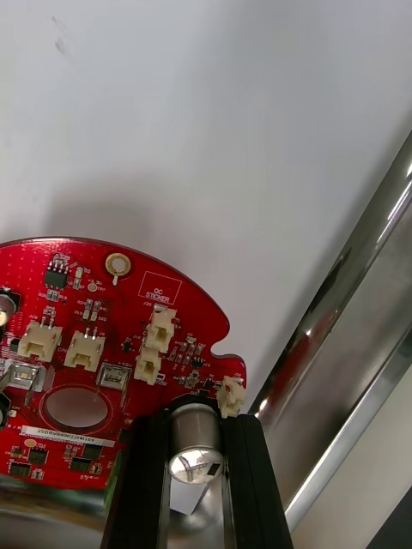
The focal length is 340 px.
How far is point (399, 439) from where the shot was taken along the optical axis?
0.574ft

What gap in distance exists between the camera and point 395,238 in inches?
4.80

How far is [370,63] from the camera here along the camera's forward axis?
11.2 cm

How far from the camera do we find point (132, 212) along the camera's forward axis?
111 mm

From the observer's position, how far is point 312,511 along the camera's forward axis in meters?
0.18

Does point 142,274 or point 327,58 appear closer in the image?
point 142,274

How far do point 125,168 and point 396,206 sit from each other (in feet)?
0.32

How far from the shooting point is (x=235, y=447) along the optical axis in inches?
3.55

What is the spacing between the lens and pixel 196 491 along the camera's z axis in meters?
0.15

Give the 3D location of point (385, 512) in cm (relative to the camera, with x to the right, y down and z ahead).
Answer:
(10.8, 14.2, 19.2)

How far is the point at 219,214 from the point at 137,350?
5.3 cm

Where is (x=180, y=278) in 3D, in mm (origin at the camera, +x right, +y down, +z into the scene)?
(-4, 3, 87)

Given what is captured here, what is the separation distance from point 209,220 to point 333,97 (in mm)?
59

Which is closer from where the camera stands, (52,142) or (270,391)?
(52,142)

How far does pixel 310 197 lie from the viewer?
0.12 meters

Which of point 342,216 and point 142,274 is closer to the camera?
point 142,274

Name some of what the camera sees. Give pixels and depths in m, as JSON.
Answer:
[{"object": "round red circuit board", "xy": [95, 343], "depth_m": 0.089}, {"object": "metal tray", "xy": [343, 360], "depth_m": 0.123}]
